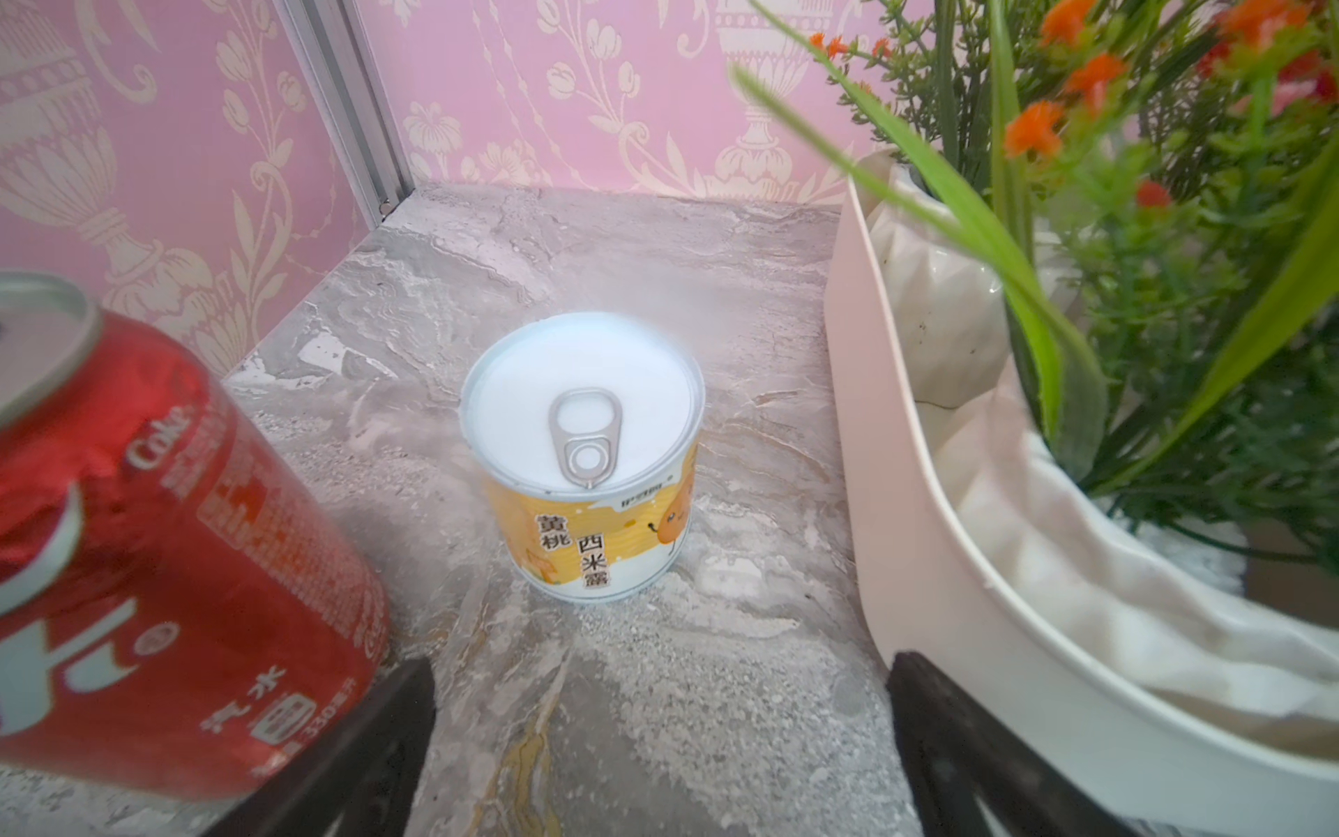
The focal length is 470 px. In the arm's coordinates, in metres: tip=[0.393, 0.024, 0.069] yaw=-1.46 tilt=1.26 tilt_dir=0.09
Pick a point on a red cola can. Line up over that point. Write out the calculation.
Red cola can: at (145, 543)
Going straight down, the gripper lands at: (656, 748)
Offset right in the picture: about -0.086 m
Offset up in the picture: about 0.008 m
Picture right, in the arm's axes = (cos(yaw), sin(yaw)) = (cos(-1.46), sin(-1.46)) = (0.111, -0.994)
Picture up, in the arm's axes = (-sin(yaw), cos(yaw)) = (0.994, 0.111)
Move = offset right * picture right + offset up * picture up = -0.086 * (0.111, -0.994) + 0.008 * (0.994, 0.111) = (-0.002, 0.086) m
Goal = tip + move = (0.393, 0.024) + (-0.002, 0.086) = (0.391, 0.110) m
Distance to move = sqrt((-0.002)^2 + 0.086^2) = 0.086 m
Lined up to begin with (within 0.02 m)? 0.086 >= 0.02, so no
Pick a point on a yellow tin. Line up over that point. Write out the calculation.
Yellow tin: at (586, 448)
Going straight down, the gripper lands at: (656, 748)
Offset right in the picture: about -0.022 m
Offset up in the picture: about 0.055 m
Picture right, in the arm's axes = (cos(yaw), sin(yaw)) = (cos(-1.46), sin(-1.46)) = (0.111, -0.994)
Picture up, in the arm's axes = (-sin(yaw), cos(yaw)) = (0.994, 0.111)
Move = offset right * picture right + offset up * picture up = -0.022 * (0.111, -0.994) + 0.055 * (0.994, 0.111) = (0.052, 0.028) m
Goal = tip + move = (0.393, 0.024) + (0.052, 0.028) = (0.445, 0.052) m
Distance to move = sqrt(0.052^2 + 0.028^2) = 0.059 m
Lined up to begin with (within 0.02 m)? 0.059 >= 0.02, so no
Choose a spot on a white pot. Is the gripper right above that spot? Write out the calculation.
White pot: at (935, 289)
Going straight down, the gripper lands at: (656, 748)
Offset right in the picture: about 0.112 m
Offset up in the picture: about 0.136 m
Picture right, in the arm's axes = (cos(yaw), sin(yaw)) = (cos(-1.46), sin(-1.46)) = (0.111, -0.994)
Picture up, in the arm's axes = (-sin(yaw), cos(yaw)) = (0.994, 0.111)
Move = offset right * picture right + offset up * picture up = 0.112 * (0.111, -0.994) + 0.136 * (0.994, 0.111) = (0.148, -0.096) m
Goal = tip + move = (0.393, 0.024) + (0.148, -0.096) = (0.541, -0.072) m
Distance to move = sqrt(0.148^2 + (-0.096)^2) = 0.176 m
Lined up (within 0.02 m)? 0.176 >= 0.02, so no
